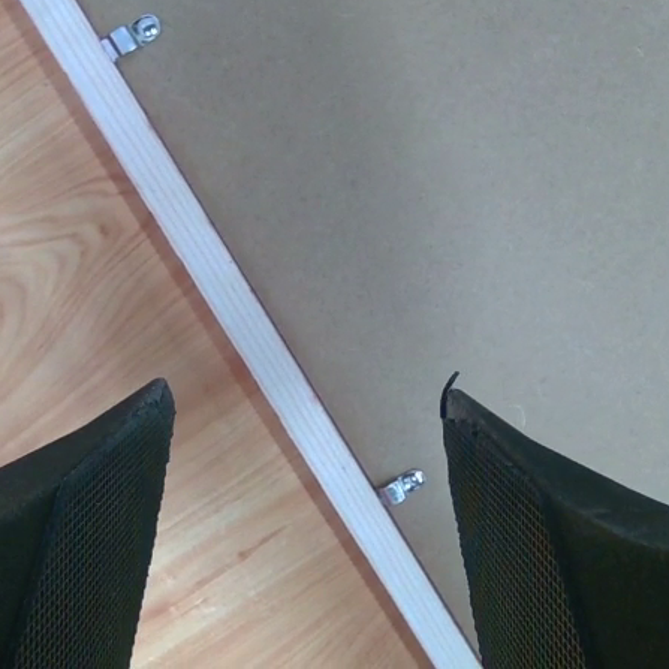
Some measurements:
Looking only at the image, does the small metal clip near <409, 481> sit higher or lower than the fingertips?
lower

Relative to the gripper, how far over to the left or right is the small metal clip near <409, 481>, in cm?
3.7 to the right

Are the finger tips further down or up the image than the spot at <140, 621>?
up

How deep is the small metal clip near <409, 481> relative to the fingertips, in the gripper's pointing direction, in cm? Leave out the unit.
2.5

